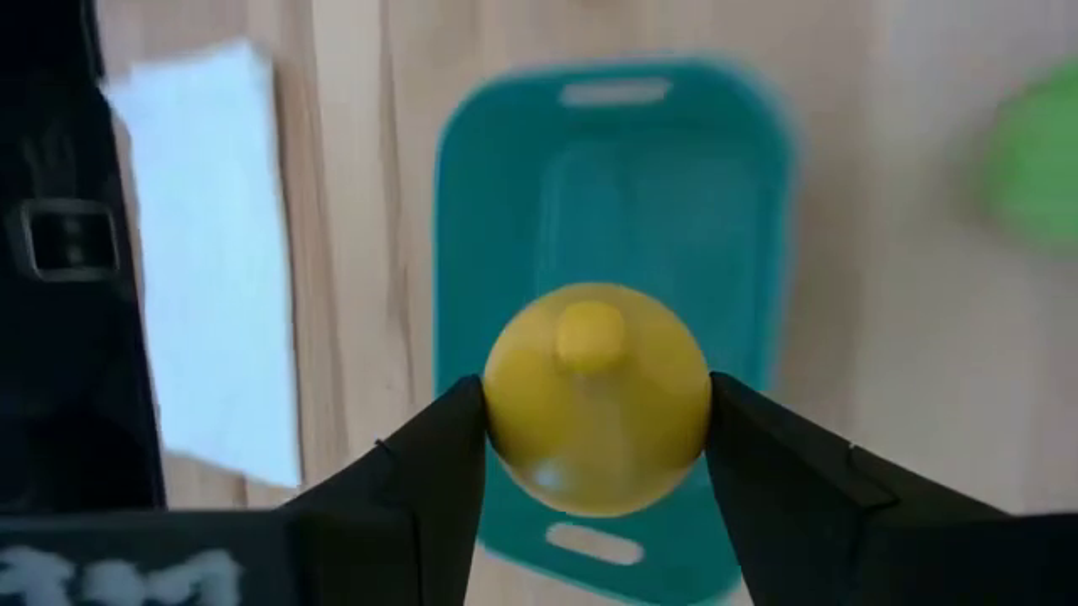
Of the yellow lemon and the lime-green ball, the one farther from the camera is the lime-green ball.
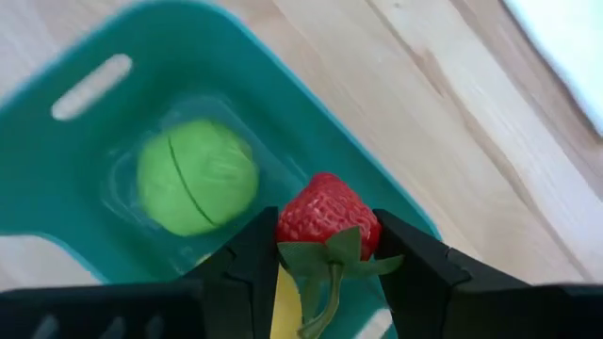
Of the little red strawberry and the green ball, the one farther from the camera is the green ball.
